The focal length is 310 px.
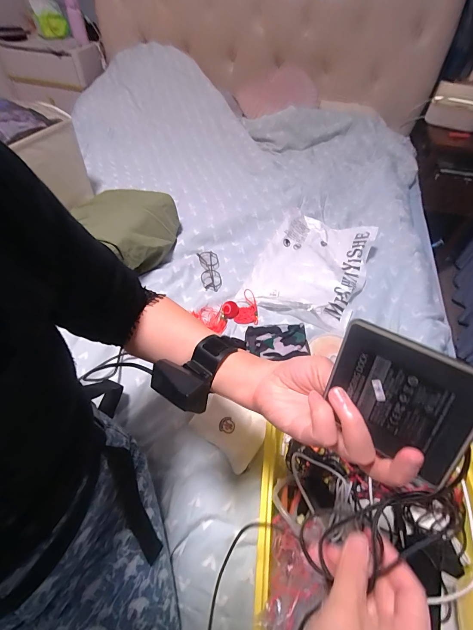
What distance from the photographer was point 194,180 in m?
1.147

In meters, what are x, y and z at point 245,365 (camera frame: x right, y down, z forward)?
(0.009, 0.051, 0.312)

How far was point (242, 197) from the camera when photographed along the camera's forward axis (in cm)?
110.4

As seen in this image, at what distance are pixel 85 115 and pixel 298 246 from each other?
1.271 m

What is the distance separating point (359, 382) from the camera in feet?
0.691

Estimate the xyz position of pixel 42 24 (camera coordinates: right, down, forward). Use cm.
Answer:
(-110.6, -166.2, 175.2)

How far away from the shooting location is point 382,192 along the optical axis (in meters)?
1.065

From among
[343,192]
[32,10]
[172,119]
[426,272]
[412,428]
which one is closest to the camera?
[412,428]

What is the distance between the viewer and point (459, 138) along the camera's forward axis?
1427 mm

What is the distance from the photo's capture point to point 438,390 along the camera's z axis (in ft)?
0.584

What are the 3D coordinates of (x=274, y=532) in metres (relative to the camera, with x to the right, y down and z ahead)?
(0.051, 0.295, 0.415)

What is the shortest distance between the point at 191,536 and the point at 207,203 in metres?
0.909

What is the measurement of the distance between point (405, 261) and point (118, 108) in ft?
4.724

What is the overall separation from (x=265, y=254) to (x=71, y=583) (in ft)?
2.485

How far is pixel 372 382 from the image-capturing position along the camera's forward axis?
20.4 centimetres

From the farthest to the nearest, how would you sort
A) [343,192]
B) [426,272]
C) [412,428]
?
[343,192] > [426,272] > [412,428]

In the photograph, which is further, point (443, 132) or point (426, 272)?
point (443, 132)

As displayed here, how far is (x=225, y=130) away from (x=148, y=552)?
1411 millimetres

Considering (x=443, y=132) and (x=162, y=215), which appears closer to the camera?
(x=162, y=215)

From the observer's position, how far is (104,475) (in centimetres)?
41.6

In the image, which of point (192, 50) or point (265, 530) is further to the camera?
point (192, 50)

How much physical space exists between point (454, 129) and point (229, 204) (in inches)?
47.26

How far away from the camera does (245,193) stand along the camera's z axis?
3.674ft
